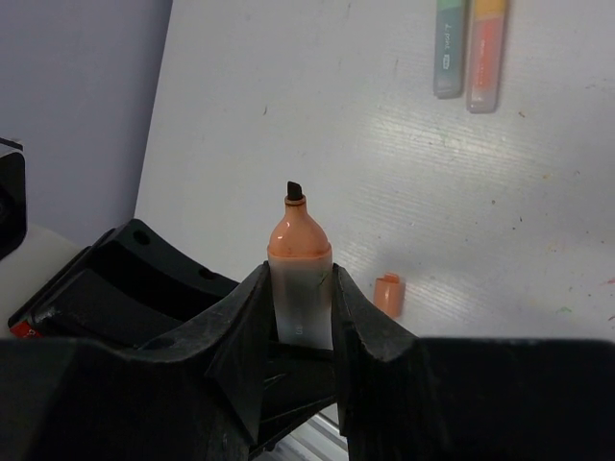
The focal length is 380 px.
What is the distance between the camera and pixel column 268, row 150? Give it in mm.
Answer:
456 mm
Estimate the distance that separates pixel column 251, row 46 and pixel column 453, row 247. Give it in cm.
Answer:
34.0 cm
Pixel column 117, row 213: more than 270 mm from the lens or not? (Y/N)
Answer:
Y
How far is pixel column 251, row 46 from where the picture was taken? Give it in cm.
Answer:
46.6 cm
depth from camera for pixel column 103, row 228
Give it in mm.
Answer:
602 mm
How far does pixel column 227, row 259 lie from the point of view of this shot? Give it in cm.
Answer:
50.1 cm
